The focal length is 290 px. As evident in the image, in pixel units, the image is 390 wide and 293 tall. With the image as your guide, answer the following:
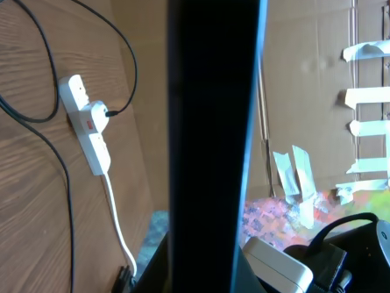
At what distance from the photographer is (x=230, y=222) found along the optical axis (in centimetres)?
5.2

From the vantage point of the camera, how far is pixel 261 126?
99.6cm

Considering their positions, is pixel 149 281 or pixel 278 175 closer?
pixel 149 281

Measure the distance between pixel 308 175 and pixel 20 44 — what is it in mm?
961

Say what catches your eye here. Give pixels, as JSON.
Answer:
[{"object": "dark band", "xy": [214, 116]}]

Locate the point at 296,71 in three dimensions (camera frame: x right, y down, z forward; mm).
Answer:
(334, -247, 941)

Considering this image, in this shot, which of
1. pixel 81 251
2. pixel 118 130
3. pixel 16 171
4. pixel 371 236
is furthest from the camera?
pixel 118 130

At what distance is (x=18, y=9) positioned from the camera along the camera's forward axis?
41.1 centimetres

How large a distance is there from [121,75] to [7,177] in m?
0.596

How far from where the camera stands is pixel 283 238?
1.121m

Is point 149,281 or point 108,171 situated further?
point 108,171

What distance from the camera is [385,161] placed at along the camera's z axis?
1026 mm

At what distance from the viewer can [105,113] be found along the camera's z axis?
54.6 cm

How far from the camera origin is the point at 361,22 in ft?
2.924

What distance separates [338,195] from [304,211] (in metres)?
0.136

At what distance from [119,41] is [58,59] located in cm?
44.4

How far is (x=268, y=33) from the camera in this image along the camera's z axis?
0.910 metres

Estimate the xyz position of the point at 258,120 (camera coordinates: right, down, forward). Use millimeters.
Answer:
(217, -90, 990)
